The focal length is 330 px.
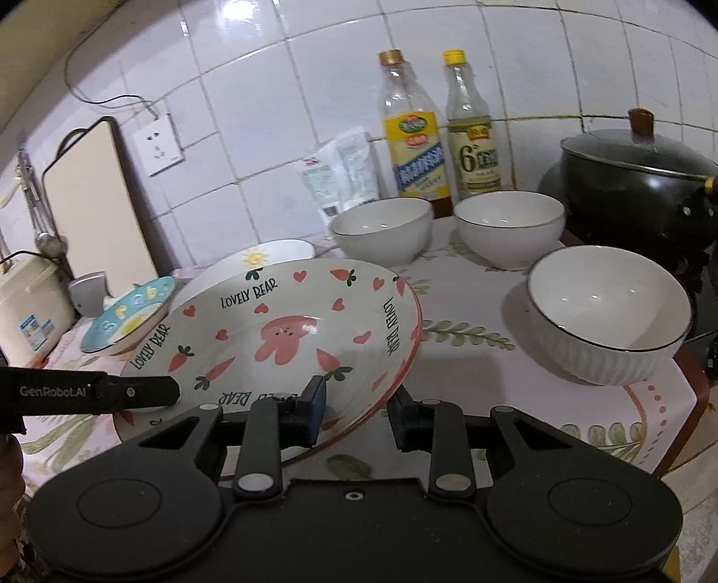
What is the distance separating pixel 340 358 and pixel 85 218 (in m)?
0.67

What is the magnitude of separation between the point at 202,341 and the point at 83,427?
0.25 metres

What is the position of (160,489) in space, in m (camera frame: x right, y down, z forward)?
(-0.036, 0.033, 0.049)

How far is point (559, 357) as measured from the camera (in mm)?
168

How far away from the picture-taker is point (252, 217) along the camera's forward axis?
55.1 cm

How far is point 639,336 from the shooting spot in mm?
174

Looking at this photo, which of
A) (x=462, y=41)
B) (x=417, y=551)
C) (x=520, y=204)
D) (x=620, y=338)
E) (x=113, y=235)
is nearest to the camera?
(x=417, y=551)

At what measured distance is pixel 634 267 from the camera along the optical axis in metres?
0.18

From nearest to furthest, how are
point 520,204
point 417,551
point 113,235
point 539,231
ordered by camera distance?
point 417,551 → point 539,231 → point 520,204 → point 113,235

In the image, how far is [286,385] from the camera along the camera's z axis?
177mm

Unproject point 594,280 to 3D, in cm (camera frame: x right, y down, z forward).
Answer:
(18.0, -2.4, 20.3)

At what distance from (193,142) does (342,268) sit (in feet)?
1.45

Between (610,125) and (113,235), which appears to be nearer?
(610,125)

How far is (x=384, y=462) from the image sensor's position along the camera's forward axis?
185mm

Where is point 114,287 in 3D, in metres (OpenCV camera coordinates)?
(-0.505, -0.050, 0.572)

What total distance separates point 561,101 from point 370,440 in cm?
58.2

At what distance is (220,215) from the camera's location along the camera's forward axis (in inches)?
21.66

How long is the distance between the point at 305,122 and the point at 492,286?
0.38m

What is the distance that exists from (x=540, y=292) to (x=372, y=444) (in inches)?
5.82

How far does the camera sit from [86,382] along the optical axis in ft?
0.36

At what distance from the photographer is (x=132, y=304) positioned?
508 millimetres

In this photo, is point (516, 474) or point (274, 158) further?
point (274, 158)

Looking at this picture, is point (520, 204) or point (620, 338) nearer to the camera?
point (620, 338)
